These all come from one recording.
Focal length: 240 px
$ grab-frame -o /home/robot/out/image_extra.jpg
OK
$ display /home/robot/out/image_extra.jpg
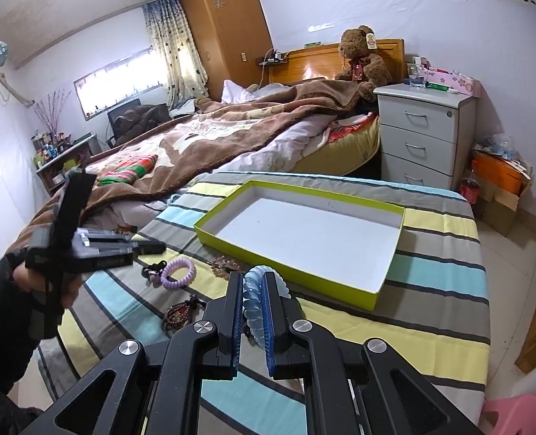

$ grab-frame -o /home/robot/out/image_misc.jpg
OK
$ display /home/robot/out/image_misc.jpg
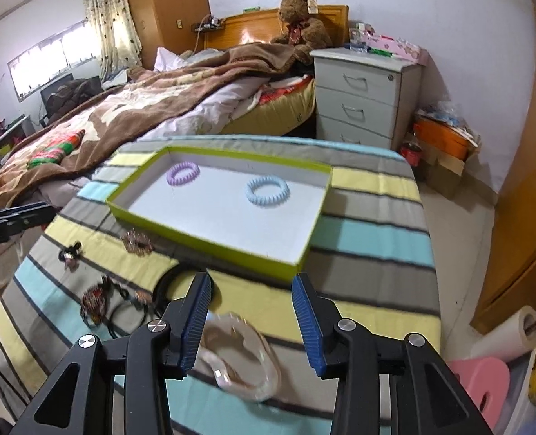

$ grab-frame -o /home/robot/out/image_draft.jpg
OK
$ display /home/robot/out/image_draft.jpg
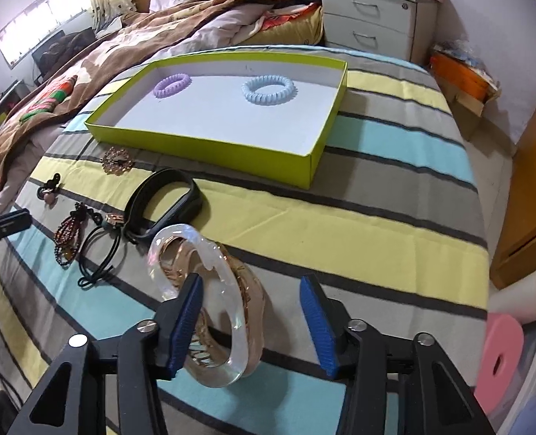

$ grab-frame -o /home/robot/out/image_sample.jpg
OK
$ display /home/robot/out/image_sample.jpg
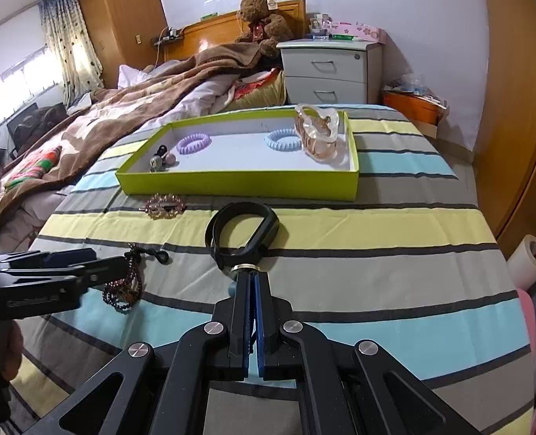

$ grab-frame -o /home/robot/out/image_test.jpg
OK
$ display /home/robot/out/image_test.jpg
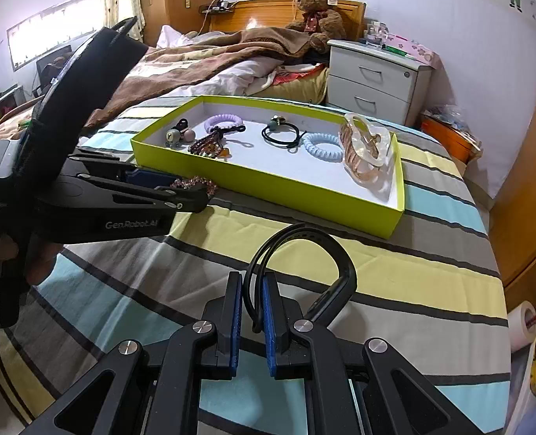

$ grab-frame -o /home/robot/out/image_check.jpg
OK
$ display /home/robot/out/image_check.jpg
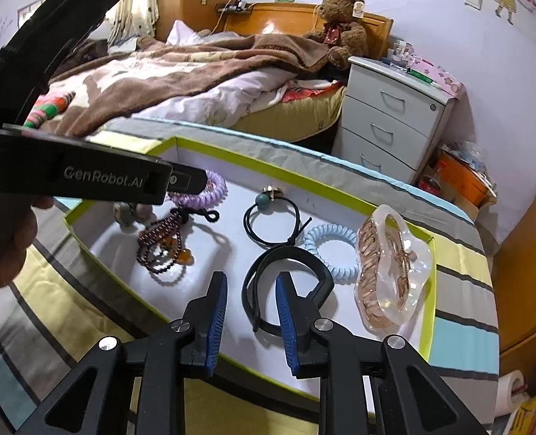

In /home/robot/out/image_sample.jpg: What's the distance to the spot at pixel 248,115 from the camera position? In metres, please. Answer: 0.32 m.
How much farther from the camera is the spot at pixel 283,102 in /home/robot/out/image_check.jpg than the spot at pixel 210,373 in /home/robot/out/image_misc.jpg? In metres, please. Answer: 0.59 m.
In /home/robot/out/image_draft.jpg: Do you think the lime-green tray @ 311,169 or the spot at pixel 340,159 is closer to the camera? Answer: The lime-green tray @ 311,169.
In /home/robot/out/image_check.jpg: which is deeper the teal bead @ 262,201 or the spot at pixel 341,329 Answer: The teal bead @ 262,201.
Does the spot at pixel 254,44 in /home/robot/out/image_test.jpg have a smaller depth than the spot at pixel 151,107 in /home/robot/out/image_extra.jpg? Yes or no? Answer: Yes.
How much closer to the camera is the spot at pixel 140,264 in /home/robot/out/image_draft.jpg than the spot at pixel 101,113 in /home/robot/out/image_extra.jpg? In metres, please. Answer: 1.95 m.
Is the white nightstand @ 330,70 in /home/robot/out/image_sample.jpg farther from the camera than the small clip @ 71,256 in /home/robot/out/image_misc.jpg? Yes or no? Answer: Yes.
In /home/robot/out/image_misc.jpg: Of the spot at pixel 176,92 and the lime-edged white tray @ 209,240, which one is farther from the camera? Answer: The spot at pixel 176,92.
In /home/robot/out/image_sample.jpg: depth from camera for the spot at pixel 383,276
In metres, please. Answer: 0.16 m.
